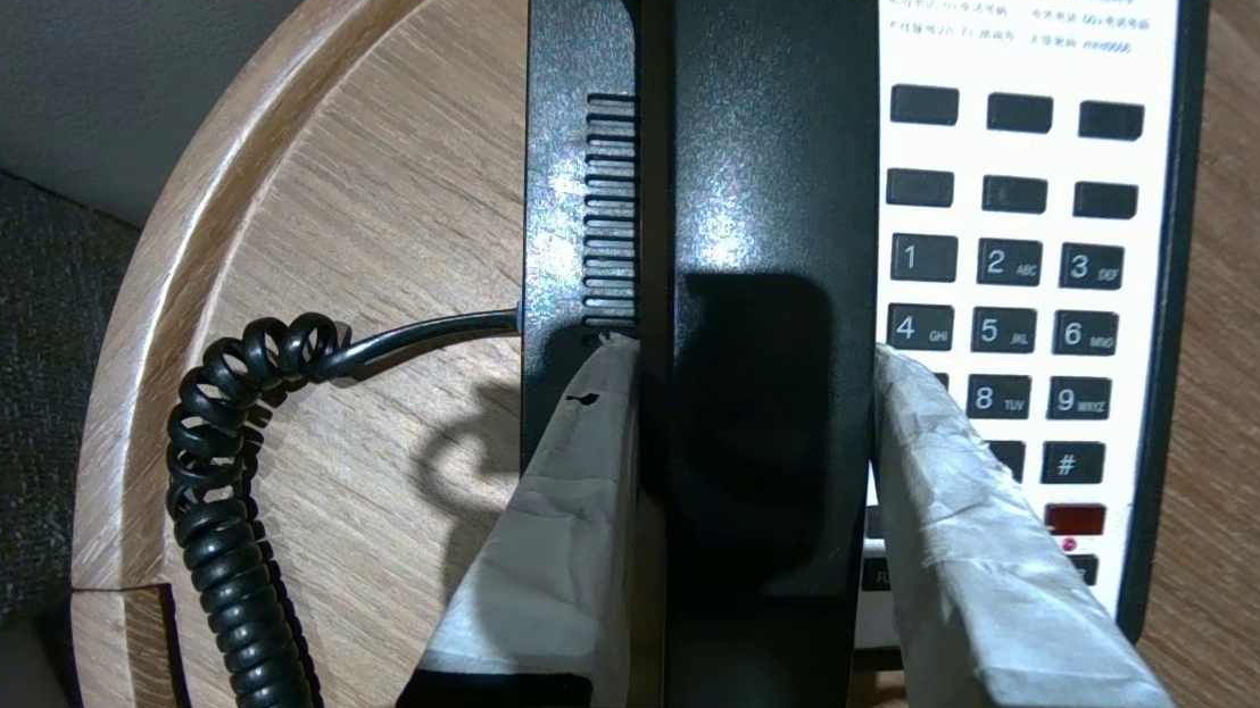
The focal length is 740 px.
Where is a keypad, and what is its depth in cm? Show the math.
Position in the image: (1008, 264)
Edges: (978, 260), (1041, 264)
Size in the image = sqrt((1041 - 978)**2 + (264 - 260)**2) = 63 px
Actual size ~ 1.4 cm
Depth = focal length * actual size / size in the image = 740 * 1.4 / 63 = 16.4 cm
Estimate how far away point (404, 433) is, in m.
0.194
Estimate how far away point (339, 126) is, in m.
0.193
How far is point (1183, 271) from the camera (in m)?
0.166
